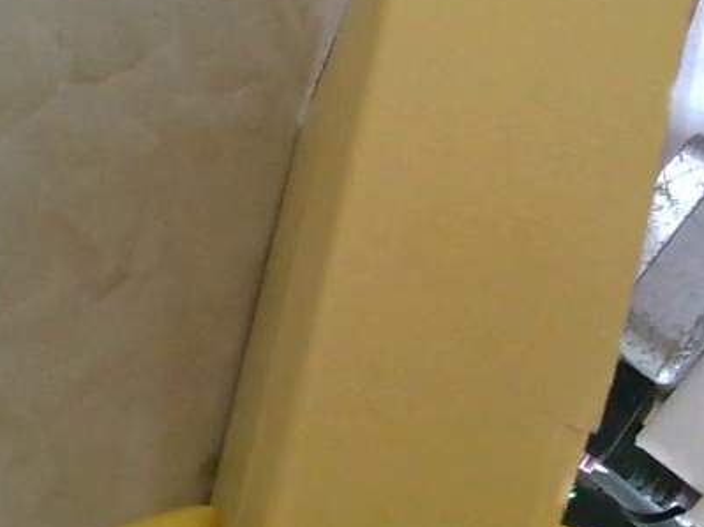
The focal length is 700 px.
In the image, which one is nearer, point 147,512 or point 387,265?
point 387,265

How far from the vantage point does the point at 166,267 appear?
16.7cm

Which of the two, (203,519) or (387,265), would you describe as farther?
(203,519)

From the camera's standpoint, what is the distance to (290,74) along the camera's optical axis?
0.630ft

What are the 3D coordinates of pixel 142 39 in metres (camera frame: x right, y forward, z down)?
(-0.045, 0.148, -0.048)

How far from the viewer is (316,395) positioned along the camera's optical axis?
2.42 inches

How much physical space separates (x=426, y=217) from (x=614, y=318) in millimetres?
20

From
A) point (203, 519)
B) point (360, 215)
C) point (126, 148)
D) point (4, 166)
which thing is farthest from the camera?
point (126, 148)

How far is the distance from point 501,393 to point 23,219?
4.15 inches

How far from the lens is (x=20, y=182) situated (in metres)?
0.13

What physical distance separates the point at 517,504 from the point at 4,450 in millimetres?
114

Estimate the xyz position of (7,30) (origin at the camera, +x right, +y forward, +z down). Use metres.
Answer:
(-0.061, 0.123, -0.041)

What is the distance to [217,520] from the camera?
88mm

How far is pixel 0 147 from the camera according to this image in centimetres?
12.6

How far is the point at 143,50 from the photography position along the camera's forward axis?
0.15m

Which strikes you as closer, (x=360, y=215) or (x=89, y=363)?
(x=360, y=215)

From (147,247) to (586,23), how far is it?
121 mm

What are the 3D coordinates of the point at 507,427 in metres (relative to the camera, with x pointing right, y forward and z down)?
(0.014, 0.063, 0.015)

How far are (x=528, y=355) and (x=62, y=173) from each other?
108mm

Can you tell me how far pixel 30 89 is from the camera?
0.422 feet

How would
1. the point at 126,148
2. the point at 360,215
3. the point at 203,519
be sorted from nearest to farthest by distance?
1. the point at 360,215
2. the point at 203,519
3. the point at 126,148

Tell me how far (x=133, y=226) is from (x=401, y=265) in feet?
0.35

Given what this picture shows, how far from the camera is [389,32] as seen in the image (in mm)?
60
